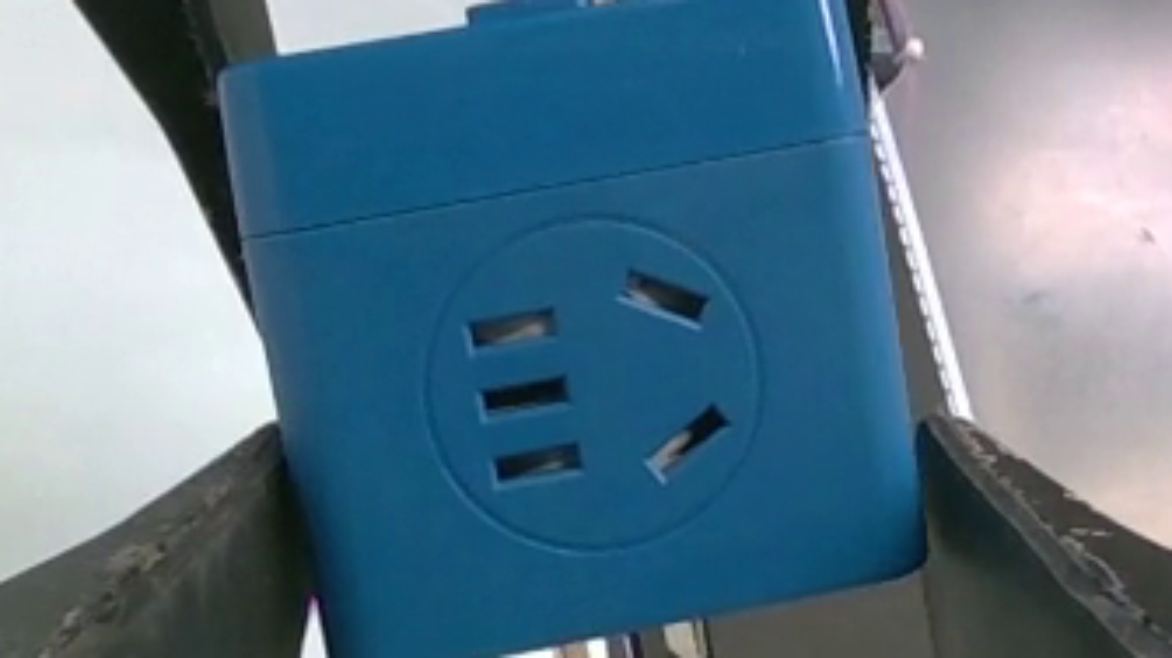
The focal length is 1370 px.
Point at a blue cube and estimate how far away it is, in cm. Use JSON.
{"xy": [568, 271], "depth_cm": 12.9}
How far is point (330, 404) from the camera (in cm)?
13.0
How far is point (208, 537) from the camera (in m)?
0.110
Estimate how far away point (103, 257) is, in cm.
49.4
